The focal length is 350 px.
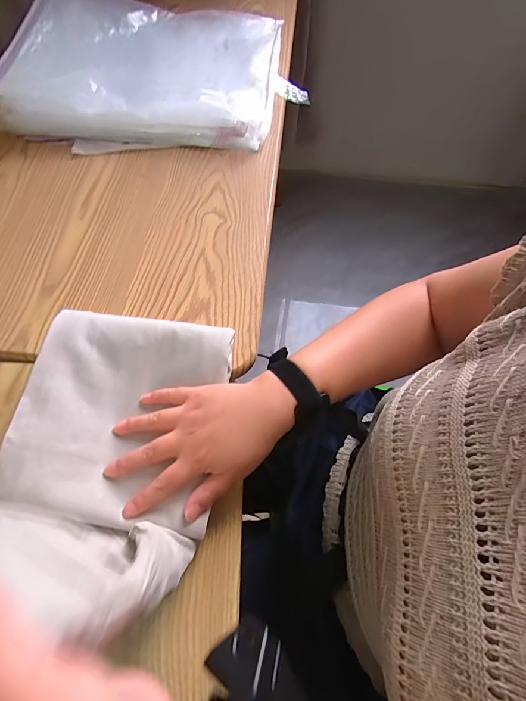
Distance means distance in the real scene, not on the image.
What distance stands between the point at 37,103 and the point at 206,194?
30.5cm

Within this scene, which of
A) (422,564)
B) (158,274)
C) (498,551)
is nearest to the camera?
(498,551)

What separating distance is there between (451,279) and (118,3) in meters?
0.808

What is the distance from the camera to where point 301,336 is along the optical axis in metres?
1.283

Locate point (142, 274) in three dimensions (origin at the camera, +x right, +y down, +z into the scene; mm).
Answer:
(-159, -101, 445)

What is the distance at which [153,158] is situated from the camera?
54.2 centimetres

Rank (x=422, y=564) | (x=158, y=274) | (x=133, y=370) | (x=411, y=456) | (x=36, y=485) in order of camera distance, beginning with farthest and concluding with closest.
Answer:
(x=158, y=274), (x=133, y=370), (x=36, y=485), (x=411, y=456), (x=422, y=564)

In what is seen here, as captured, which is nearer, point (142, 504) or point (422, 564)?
point (422, 564)

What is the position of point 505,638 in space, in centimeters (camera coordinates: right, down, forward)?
(10.6, 12.6, 16.8)

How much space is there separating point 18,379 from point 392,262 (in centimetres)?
136.0

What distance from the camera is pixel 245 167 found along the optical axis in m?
0.529

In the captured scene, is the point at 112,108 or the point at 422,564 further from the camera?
the point at 112,108

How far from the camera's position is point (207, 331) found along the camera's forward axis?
369 mm

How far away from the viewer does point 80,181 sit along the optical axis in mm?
508

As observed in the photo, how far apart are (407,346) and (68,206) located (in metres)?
0.498

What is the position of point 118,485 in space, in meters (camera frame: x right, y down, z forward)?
(-0.133, 0.123, 0.326)

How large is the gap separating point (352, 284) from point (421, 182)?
1.946ft

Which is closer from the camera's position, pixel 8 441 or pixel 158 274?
pixel 8 441

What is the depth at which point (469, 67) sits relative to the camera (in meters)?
0.664

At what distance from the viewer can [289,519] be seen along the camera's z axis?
497 mm

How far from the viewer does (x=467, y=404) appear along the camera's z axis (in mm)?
213

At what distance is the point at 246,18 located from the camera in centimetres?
63.5

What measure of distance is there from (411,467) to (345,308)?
1.177 m
